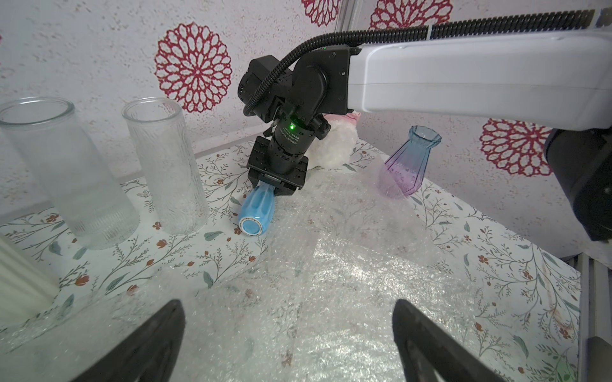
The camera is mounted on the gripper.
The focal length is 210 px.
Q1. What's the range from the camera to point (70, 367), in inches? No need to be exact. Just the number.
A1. 9

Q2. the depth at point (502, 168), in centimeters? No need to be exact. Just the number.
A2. 51

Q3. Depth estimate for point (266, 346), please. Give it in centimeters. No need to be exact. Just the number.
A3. 28

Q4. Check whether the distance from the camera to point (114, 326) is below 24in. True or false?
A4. True.

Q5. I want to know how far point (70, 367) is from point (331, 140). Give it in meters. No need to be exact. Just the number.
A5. 0.46

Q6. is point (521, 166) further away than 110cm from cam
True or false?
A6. False.

